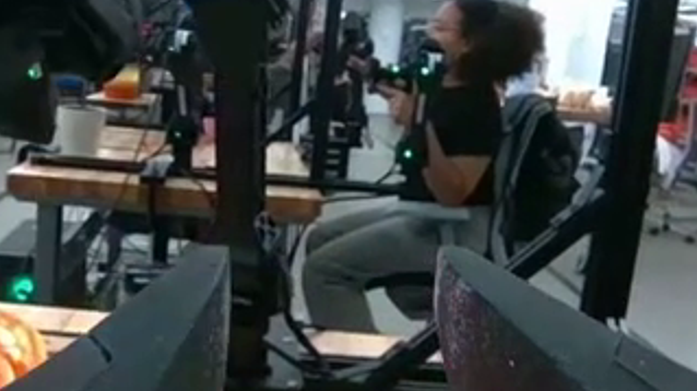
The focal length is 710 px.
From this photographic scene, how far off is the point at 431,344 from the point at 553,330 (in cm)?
69.0

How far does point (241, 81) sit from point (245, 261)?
0.574ft

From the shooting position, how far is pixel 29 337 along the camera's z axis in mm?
353

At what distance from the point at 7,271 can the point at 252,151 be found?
1.61m

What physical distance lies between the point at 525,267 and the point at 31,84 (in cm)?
53.1

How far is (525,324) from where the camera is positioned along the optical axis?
80mm

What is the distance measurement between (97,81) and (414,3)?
15.570 feet

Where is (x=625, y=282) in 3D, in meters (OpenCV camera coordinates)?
(0.271, 0.085, 0.733)

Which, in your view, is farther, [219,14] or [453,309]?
[219,14]

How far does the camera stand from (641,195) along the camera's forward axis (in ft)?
2.33

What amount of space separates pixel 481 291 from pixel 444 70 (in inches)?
79.97

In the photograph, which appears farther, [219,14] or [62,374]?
[219,14]

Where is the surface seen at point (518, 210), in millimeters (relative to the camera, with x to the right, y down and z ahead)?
(492, 42, 2139)

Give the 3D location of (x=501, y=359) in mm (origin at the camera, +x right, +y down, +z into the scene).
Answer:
(17, 19, 84)

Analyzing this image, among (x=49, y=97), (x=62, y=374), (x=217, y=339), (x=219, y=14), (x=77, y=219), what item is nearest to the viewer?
(x=62, y=374)

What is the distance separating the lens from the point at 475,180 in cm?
213.8

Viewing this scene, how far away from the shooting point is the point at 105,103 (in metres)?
2.11

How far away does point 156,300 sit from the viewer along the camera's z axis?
3.22 inches

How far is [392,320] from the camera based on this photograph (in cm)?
218.9

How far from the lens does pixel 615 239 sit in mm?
720

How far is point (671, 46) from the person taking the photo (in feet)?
2.26

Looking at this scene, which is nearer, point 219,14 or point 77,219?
point 219,14

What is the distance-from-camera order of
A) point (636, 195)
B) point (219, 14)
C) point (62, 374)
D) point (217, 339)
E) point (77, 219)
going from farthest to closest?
point (77, 219) → point (636, 195) → point (219, 14) → point (217, 339) → point (62, 374)
